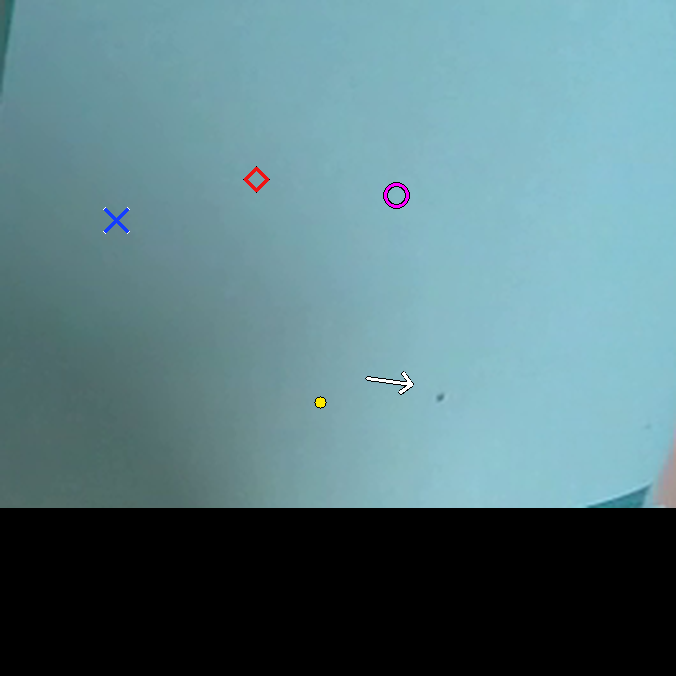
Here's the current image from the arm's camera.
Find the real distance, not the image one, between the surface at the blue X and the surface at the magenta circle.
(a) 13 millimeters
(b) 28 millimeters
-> (b)
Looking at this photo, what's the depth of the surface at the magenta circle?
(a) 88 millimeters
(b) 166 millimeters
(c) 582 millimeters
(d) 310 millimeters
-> (a)
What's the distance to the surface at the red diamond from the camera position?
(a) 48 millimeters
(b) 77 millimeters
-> (b)
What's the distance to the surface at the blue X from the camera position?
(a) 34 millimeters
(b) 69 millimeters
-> (b)
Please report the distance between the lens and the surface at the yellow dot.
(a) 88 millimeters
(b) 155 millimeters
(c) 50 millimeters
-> (a)
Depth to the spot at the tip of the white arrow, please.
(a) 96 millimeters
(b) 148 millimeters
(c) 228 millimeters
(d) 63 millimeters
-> (a)
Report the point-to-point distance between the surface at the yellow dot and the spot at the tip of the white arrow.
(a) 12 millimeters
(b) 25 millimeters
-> (a)
